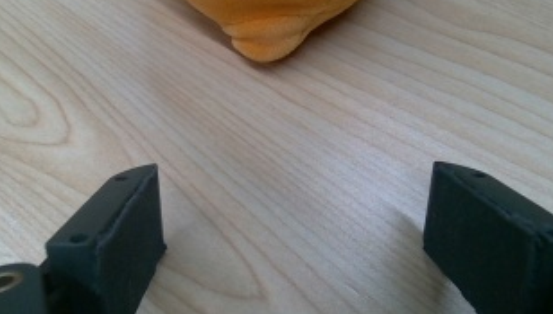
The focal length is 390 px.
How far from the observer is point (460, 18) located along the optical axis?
15.3 cm

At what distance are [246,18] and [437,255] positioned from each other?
0.085m

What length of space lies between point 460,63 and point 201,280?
0.375 ft

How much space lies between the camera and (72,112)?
12.5 centimetres

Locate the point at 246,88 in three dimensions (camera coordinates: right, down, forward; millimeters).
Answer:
(-10, -23, 132)

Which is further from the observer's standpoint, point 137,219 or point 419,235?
point 419,235

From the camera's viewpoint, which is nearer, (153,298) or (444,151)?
(153,298)

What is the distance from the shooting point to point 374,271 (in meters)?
0.103

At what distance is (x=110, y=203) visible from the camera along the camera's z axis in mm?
70

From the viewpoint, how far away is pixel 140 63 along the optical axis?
137 millimetres

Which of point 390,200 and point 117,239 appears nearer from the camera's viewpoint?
point 117,239

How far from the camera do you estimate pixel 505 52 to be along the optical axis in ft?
0.474

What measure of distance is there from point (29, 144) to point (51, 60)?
36mm

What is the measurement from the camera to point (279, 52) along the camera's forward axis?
12.9 cm

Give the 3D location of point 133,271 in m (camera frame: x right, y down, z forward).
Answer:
(-0.027, 0.021, 0.071)

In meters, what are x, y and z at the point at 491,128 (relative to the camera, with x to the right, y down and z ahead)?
(0.068, -0.009, 0.127)

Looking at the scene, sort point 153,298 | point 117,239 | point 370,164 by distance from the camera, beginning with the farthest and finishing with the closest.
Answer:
1. point 370,164
2. point 153,298
3. point 117,239

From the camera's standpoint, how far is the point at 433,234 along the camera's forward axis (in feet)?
0.304

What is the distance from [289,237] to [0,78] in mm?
115

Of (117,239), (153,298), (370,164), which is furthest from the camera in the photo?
(370,164)

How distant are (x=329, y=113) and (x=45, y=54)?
10.4cm

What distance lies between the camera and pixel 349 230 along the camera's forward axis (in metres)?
0.108

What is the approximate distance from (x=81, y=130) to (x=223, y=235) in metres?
0.059
